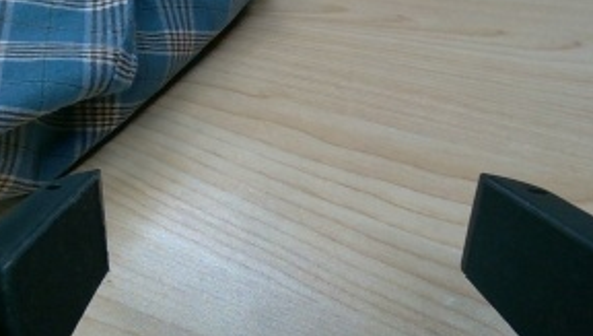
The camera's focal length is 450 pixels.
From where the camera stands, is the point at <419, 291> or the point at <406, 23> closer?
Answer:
the point at <419, 291>
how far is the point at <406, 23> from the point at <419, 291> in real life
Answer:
around 165 mm
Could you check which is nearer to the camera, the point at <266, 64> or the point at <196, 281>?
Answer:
the point at <196, 281>
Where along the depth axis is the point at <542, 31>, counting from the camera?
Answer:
around 241 mm
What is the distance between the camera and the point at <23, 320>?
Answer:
around 61 mm
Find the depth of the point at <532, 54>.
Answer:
around 227 mm
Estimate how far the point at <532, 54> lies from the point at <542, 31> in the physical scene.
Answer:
around 23 mm
